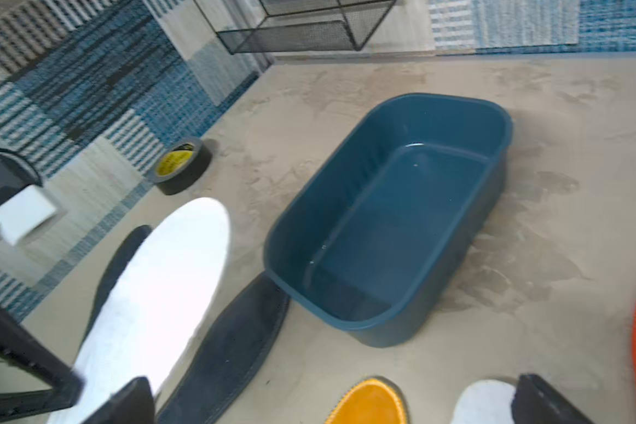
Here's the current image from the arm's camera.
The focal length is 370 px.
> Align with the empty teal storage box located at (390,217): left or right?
right
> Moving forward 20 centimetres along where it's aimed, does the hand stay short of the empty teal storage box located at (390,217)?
Yes.
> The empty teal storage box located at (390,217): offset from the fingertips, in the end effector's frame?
Right: 5.7 centimetres, down: 11.4 centimetres, forward: 28.1 centimetres.
